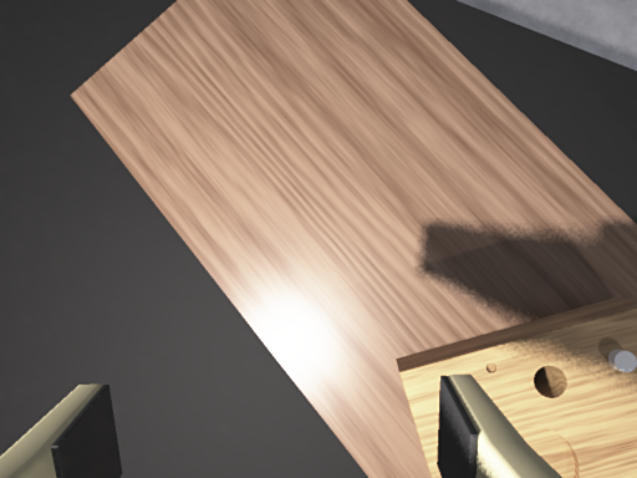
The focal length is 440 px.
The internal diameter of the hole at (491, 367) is 0.006 m.
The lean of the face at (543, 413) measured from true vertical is 90°.
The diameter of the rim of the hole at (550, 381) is 0.018 m.
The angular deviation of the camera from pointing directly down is 10°.
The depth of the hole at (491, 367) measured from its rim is 0.003 m.
